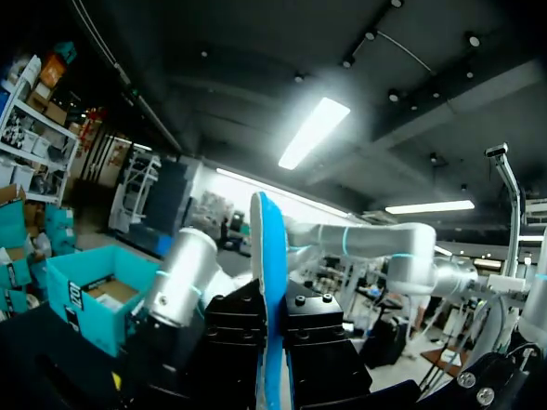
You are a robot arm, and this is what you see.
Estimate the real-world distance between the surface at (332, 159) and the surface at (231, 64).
around 2.27 m
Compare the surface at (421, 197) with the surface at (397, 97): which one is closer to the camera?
the surface at (397, 97)
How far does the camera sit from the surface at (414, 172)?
around 2.64 m
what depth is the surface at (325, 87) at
around 2.04 m
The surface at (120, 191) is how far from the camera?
around 3.14 m
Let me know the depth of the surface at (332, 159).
around 3.29 m
